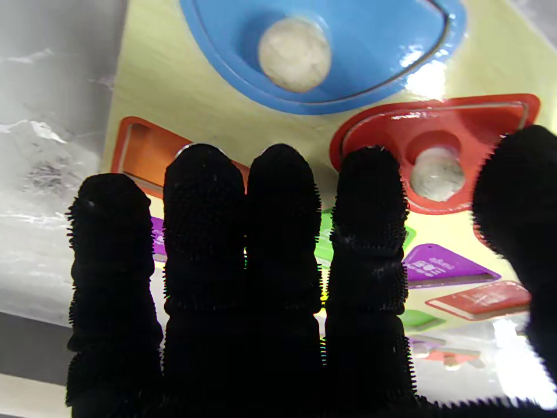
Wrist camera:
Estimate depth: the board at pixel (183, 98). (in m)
approximately 0.085 metres

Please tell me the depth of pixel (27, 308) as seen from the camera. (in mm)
approximately 344 millimetres

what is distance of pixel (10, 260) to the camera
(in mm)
approximately 219 millimetres

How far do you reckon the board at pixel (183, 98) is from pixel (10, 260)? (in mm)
approximately 220 millimetres

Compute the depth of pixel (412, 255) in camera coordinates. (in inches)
approximately 5.7 inches

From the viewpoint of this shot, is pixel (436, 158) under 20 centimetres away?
yes

